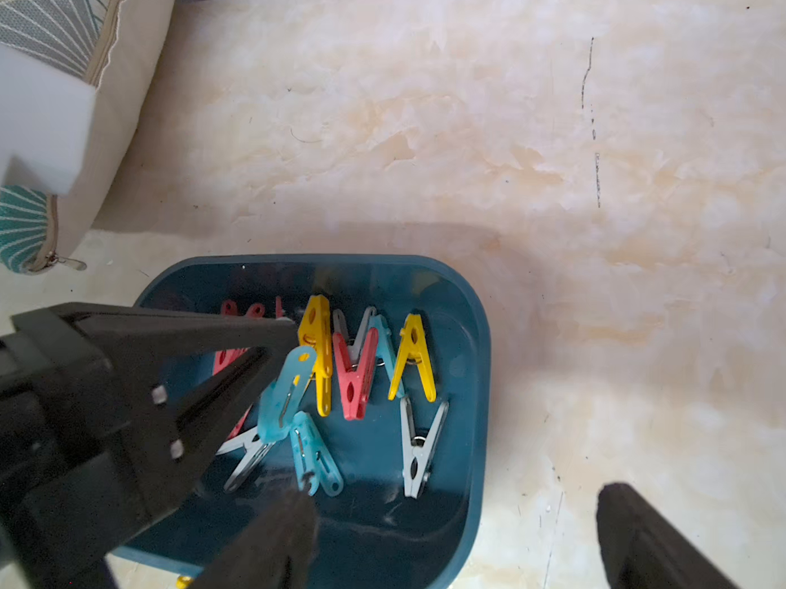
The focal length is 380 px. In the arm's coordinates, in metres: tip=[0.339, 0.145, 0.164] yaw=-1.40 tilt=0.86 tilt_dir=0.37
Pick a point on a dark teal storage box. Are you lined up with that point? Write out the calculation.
Dark teal storage box: pixel (396, 544)
Going straight down, the gripper lands at: (504, 484)
Gap right in the image ≈ -0.064 m
Gap up in the image ≈ -0.032 m
Image right, in the arm's axes = (cos(yaw), sin(yaw)) = (cos(-1.40), sin(-1.40)) = (0.170, -0.985)
Image up, in the arm's axes = (-sin(yaw), cos(yaw)) = (0.985, 0.170)
Move = gap right × image right + gap up × image up = -0.064 × (0.170, -0.985) + (-0.032) × (0.985, 0.170) = (-0.042, 0.058) m
Target = tip + move = (0.339, 0.145) + (-0.042, 0.058) = (0.297, 0.203) m
Length of the move = √((-0.042)² + 0.058²) = 0.072 m
Lined up (within 0.02 m)? 0.072 ≥ 0.02, so no
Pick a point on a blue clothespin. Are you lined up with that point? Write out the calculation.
Blue clothespin: pixel (313, 463)
Going straight down, the gripper lands at: (504, 484)
Gap right in the image ≈ -0.120 m
Gap up in the image ≈ 0.011 m
Image right, in the arm's axes = (cos(yaw), sin(yaw)) = (cos(-1.40), sin(-1.40)) = (0.170, -0.985)
Image up, in the arm's axes = (-sin(yaw), cos(yaw)) = (0.985, 0.170)
Move = gap right × image right + gap up × image up = -0.120 × (0.170, -0.985) + 0.011 × (0.985, 0.170) = (-0.010, 0.120) m
Target = tip + move = (0.339, 0.145) + (-0.010, 0.120) = (0.329, 0.265) m
Length of the move = √((-0.010)² + 0.120²) = 0.120 m
Lined up (within 0.02 m)? 0.120 ≥ 0.02, so no
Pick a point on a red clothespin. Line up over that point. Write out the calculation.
Red clothespin: pixel (354, 380)
Going straight down, the gripper lands at: (504, 484)
Gap right in the image ≈ -0.090 m
Gap up in the image ≈ 0.056 m
Image right, in the arm's axes = (cos(yaw), sin(yaw)) = (cos(-1.40), sin(-1.40)) = (0.170, -0.985)
Image up, in the arm's axes = (-sin(yaw), cos(yaw)) = (0.985, 0.170)
Move = gap right × image right + gap up × image up = -0.090 × (0.170, -0.985) + 0.056 × (0.985, 0.170) = (0.040, 0.098) m
Target = tip + move = (0.339, 0.145) + (0.040, 0.098) = (0.379, 0.243) m
Length of the move = √(0.040² + 0.098²) = 0.106 m
Lined up to begin with (within 0.02 m)? 0.106 ≥ 0.02, so no
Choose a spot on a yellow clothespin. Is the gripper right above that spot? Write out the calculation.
Yellow clothespin: pixel (313, 333)
Going straight down, the gripper lands at: (504, 484)
Gap right in the image ≈ -0.124 m
Gap up in the image ≈ 0.087 m
Image right, in the arm's axes = (cos(yaw), sin(yaw)) = (cos(-1.40), sin(-1.40)) = (0.170, -0.985)
Image up, in the arm's axes = (-sin(yaw), cos(yaw)) = (0.985, 0.170)
Move = gap right × image right + gap up × image up = -0.124 × (0.170, -0.985) + 0.087 × (0.985, 0.170) = (0.065, 0.137) m
Target = tip + move = (0.339, 0.145) + (0.065, 0.137) = (0.404, 0.282) m
Length of the move = √(0.065² + 0.137²) = 0.152 m
Lined up (within 0.02 m)? 0.152 ≥ 0.02, so no
